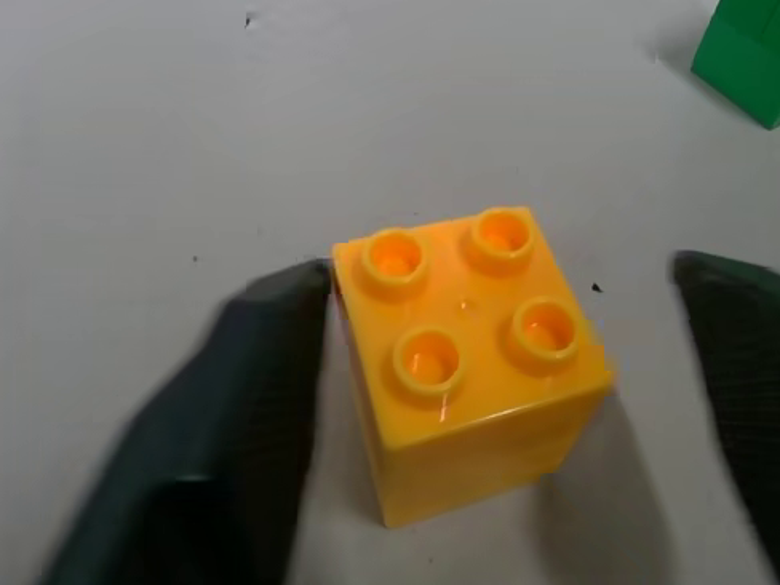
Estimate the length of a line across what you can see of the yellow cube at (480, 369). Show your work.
Real size ~ 4.2 cm
Endpoints: (448, 221), (506, 488)
Apparent size = sqrt((506 - 448)**2 + (488 - 221)**2) = 273 px
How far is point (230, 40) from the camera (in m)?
0.17
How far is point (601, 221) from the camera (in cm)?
14.5
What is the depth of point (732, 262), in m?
0.10
